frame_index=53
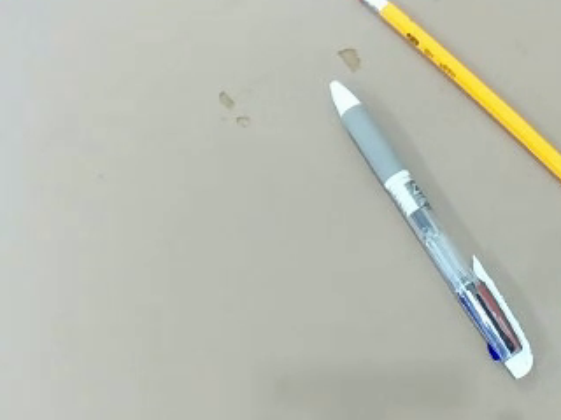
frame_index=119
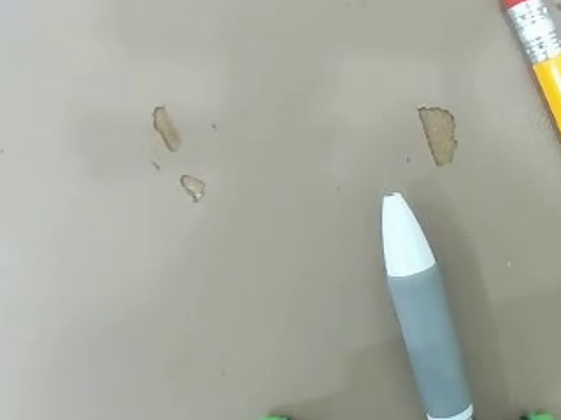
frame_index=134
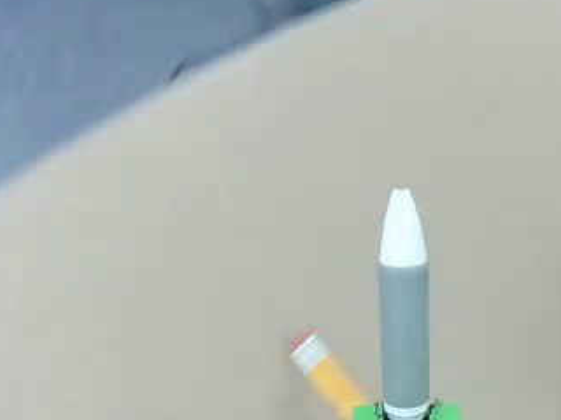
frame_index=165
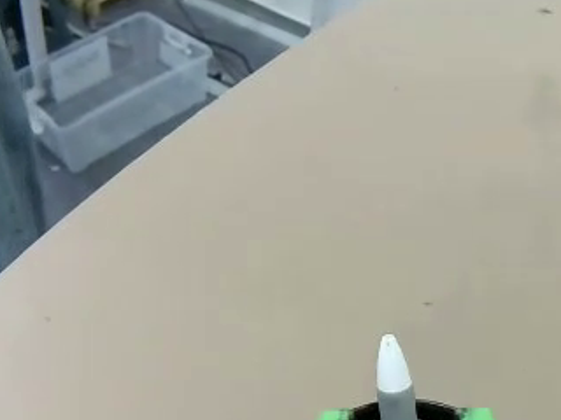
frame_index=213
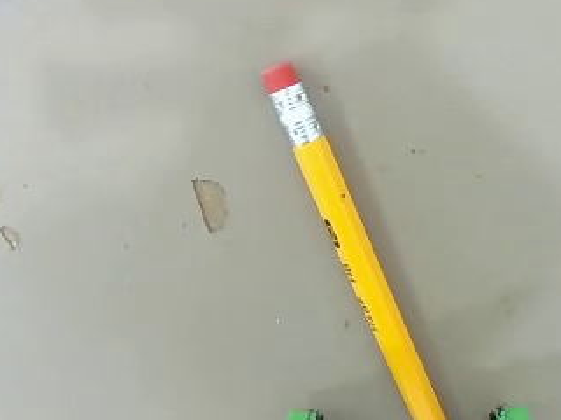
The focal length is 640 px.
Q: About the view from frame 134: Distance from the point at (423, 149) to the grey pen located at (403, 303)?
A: 23.1 cm
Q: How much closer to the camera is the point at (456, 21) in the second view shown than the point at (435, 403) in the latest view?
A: 2.6 cm
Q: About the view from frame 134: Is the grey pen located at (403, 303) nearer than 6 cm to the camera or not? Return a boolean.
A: false
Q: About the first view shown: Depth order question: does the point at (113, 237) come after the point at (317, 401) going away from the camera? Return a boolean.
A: true
